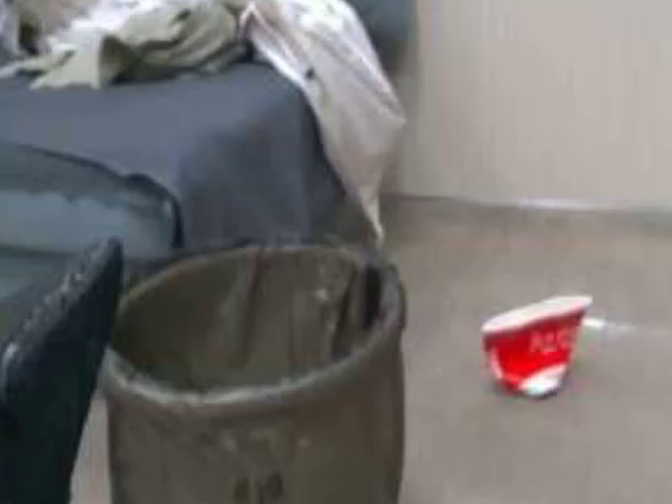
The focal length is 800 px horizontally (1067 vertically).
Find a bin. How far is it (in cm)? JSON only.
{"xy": [259, 472], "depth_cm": 55.1}
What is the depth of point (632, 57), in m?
1.46
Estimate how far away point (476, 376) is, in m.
1.08
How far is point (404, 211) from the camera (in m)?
1.60
